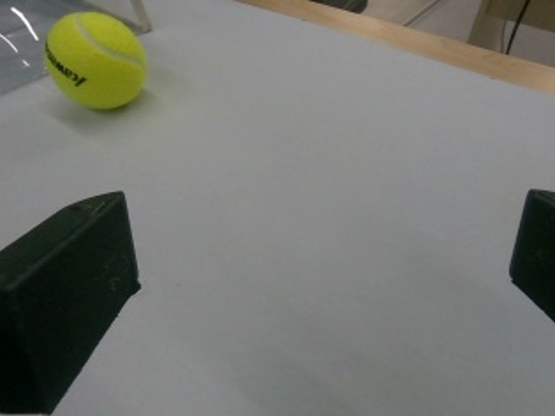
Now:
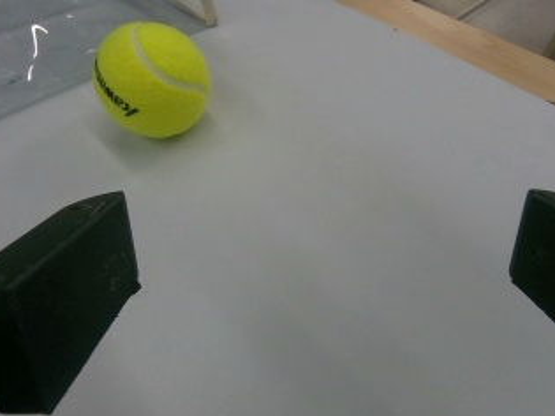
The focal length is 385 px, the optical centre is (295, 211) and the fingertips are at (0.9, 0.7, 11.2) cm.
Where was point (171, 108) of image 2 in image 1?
[114, 76]
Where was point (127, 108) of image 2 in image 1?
[76, 78]
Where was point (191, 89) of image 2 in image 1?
[128, 60]
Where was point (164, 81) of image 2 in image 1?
[105, 53]
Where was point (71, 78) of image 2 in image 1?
[24, 77]
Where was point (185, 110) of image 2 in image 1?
[126, 78]
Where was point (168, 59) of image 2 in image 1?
[107, 35]
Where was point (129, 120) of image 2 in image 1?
[79, 90]
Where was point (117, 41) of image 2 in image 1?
[63, 25]
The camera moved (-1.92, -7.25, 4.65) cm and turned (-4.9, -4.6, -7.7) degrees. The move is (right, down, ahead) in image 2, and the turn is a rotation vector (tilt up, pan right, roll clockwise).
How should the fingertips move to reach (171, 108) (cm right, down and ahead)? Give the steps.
Same point in image 1: (114, 76)
Lens distortion: small
Without the rotation = (114, 76) rotated by (4.9, 4.6, 7.7) degrees = (166, 22)
Shift in y = 22 - 108 = -86 px
Pixels from centre = 22 - 211 = -189 px
Depth = (focal length * move down - pixels from centre * move ahead) / shift = (385 * (-7.25) - (-189) * 4.65) / (-86) = (-2791.25 - (-878.85)) / (-86) = -1912.4 / (-86) = 22.2 cm
Right of the camera = (x - centre x) * depth / focal length = (171 - 295) * 22.2 / 385 = -7.2 cm
Down from the camera = (y - centre y) * depth / focal length = (108 - 211) * 22.2 / 385 = -5.9 cm
Offset = (right, down, depth) - fingertips = (-7.2, -5.9, 22.2) - (0.9, 0.7, 11.2) = (-8.1, -6.6, 11.0) cm
Would closing now pinch that exact spot? no
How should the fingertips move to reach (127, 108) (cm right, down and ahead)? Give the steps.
Same point in image 1: (76, 78)
Lens distortion: small
Without the rotation = (76, 78) rotated by (4.9, 4.6, 7.7) degrees = (130, 20)
Shift in y = 20 - 108 = -88 px
Pixels from centre = 20 - 211 = -191 px
Depth = (focal length * move down - pixels from centre * move ahead) / shift = (385 * (-7.25) - (-191) * 4.65) / (-88) = (-2791.25 - (-888.15)) / (-88) = -1903.1 / (-88) = 21.6 cm
Right of the camera = (x - centre x) * depth / focal length = (127 - 295) * 21.6 / 385 = -9.4 cm
Down from the camera = (y - centre y) * depth / focal length = (108 - 211) * 21.6 / 385 = -5.8 cm
Offset = (right, down, depth) - fingertips = (-9.4, -5.8, 21.6) - (0.9, 0.7, 11.2) = (-10.3, -6.5, 10.4) cm
Would closing now pinch that exact spot? no
